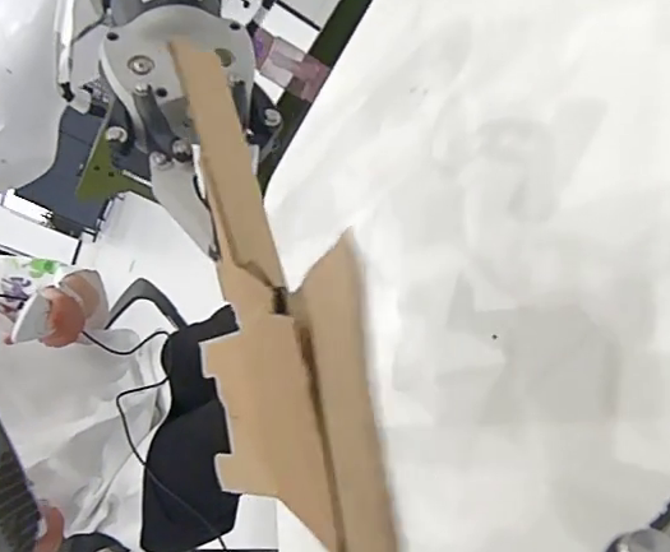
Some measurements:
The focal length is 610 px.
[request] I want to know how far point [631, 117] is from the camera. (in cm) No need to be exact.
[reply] 28 centimeters.
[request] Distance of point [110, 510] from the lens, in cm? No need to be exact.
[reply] 85 centimeters.
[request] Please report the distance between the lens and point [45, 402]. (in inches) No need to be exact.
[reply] 35 inches.
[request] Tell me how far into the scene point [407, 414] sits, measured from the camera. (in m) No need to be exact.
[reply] 0.34 meters.
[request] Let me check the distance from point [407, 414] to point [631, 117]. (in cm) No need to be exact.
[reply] 19 centimeters.
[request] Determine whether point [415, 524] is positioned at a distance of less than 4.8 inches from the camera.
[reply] No.
